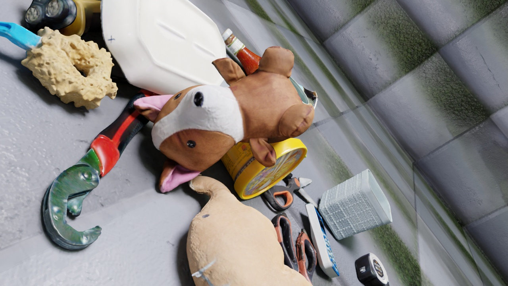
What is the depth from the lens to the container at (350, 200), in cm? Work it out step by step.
Opposite edges: (326, 224), (384, 193)
Real size across the view: about 12.7 cm
Apparent size = sqrt((384 - 326)^2 + (224 - 193)^2) = 66 px
Focal length: about 360 px
Depth = focal length * real size / apparent size = 360 * 12.7 / 66 = 69.3 cm
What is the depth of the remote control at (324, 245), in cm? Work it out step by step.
Opposite edges: (309, 203), (331, 277)
Real size across the view: about 13.1 cm
Apparent size = sqrt((331 - 309)^2 + (277 - 203)^2) = 77 px
Depth = focal length * real size / apparent size = 360 * 13.1 / 77 = 61.2 cm
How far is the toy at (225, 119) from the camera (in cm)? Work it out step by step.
Opposite edges: (159, 150), (314, 103)
Real size across the view: about 19.0 cm
Apparent size = sqrt((314 - 159)^2 + (150 - 103)^2) = 162 px
Depth = focal length * real size / apparent size = 360 * 19.0 / 162 = 42.2 cm
